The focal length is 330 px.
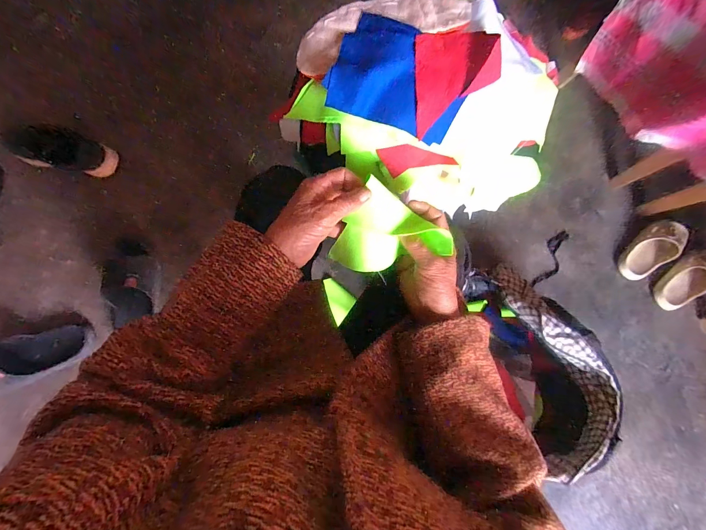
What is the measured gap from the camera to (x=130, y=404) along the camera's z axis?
0.237 metres

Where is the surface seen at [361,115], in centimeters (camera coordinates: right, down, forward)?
(1.0, -17.6, 38.8)

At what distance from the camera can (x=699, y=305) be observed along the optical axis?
0.883m

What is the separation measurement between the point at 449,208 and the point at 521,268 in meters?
0.521

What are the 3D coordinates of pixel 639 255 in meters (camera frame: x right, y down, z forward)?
(0.779, -0.026, 0.896)

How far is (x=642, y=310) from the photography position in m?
0.886

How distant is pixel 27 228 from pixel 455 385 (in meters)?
1.055

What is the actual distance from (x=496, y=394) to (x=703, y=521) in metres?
0.960

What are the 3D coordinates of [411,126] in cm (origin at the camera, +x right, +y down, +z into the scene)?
(6.9, -16.5, 39.1)

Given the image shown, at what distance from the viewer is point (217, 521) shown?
0.158 metres

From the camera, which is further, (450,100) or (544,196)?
(544,196)

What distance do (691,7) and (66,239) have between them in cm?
145.9

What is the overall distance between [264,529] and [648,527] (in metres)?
1.108

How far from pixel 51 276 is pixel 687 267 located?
1.638 m

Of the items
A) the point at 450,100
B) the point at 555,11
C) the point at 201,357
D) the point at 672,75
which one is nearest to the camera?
the point at 201,357

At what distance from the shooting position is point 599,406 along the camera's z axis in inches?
25.62

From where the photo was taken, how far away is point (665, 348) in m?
0.869

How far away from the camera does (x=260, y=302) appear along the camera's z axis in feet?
1.019

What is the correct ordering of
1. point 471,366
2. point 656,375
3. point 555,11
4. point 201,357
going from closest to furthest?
point 201,357, point 471,366, point 656,375, point 555,11

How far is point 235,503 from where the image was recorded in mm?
168

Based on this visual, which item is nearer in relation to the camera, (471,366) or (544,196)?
(471,366)

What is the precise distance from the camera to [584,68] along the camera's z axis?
0.865 metres

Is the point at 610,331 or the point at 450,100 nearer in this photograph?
the point at 450,100
